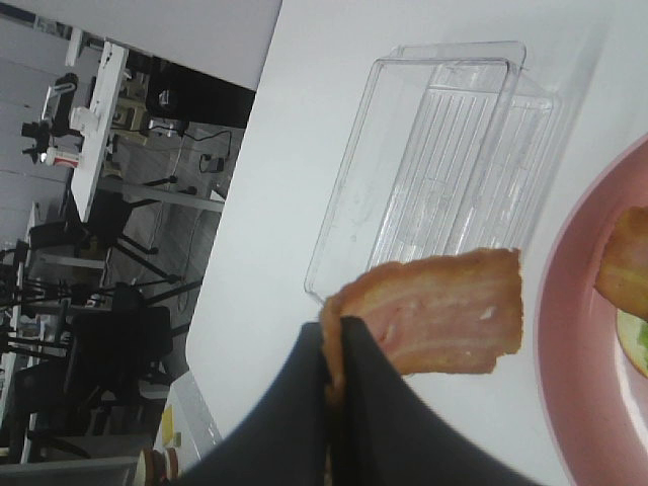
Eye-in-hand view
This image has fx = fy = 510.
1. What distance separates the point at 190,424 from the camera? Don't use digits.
One hundred twenty-seven centimetres.
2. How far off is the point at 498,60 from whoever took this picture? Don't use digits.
Twenty-seven centimetres.
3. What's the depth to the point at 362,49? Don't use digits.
Forty-six centimetres.
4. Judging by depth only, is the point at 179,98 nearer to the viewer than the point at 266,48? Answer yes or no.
No.
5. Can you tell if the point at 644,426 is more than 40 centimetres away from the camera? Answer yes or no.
No.
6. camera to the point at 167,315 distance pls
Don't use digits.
Two hundred fifteen centimetres.
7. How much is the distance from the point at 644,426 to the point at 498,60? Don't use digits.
Nineteen centimetres.
